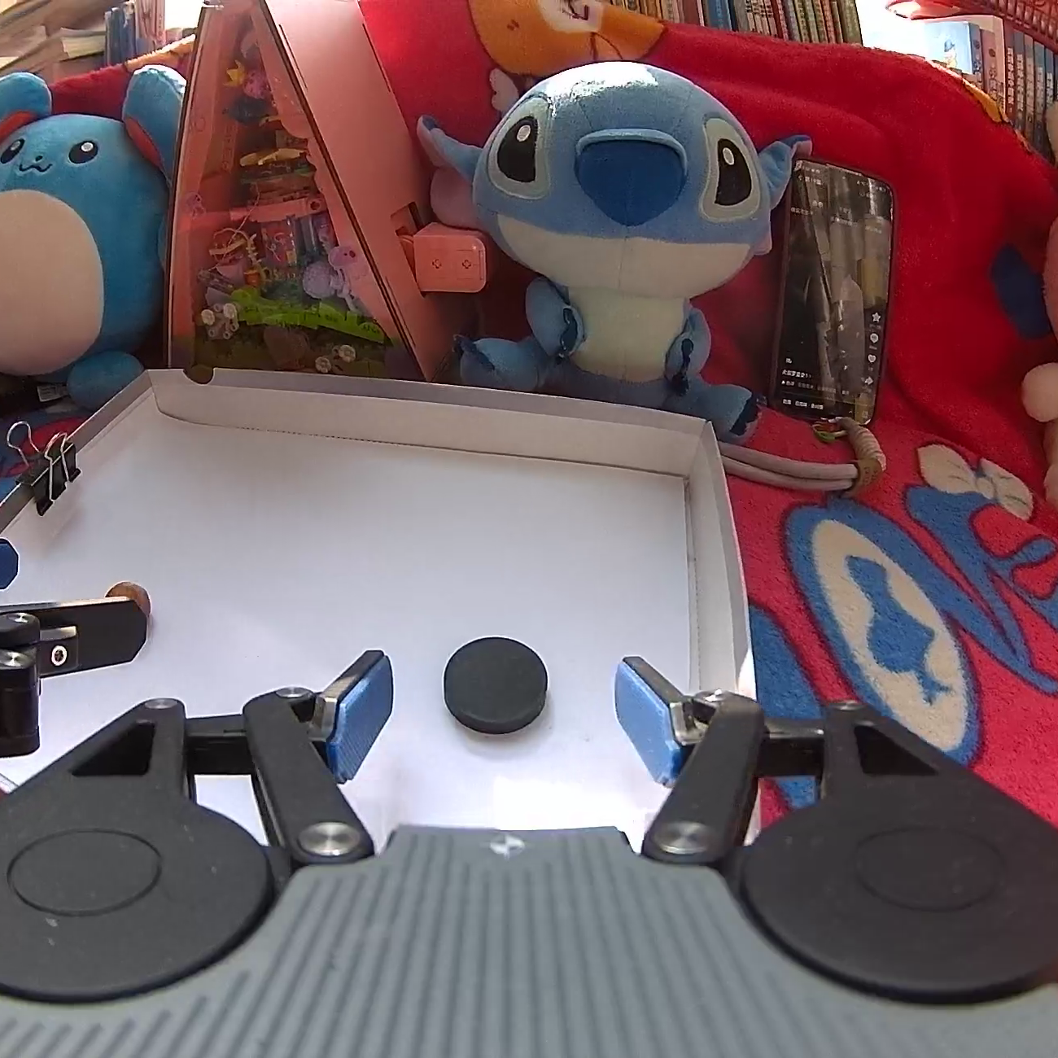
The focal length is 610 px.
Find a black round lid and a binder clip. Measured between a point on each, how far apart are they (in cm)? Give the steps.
Black round lid: at (496, 681), depth ≈ 18.6 cm
Binder clip: at (49, 468), depth ≈ 22.0 cm
Offset in the image plane ≈ 22.1 cm
Depth offset = 22.0 - 18.6 = 3.4 cm
Distance = √(offset in the image plane² + depth offset²) = √(22.1² + 3.4²) = 22.4 cm
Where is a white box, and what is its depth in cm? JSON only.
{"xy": [297, 523], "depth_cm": 24.6}
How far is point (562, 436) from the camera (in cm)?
27.3
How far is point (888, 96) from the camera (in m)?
0.252
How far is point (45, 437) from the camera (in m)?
0.299
